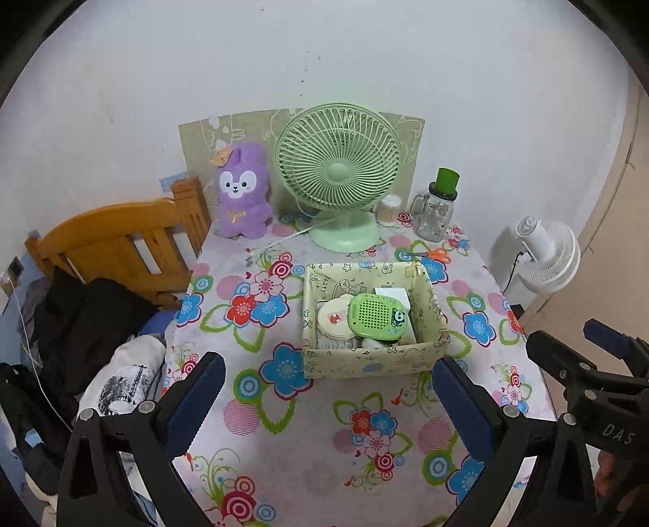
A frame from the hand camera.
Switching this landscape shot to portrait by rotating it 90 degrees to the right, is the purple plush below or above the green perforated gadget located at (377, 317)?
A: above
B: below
A
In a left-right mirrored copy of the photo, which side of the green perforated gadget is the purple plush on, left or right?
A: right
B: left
A
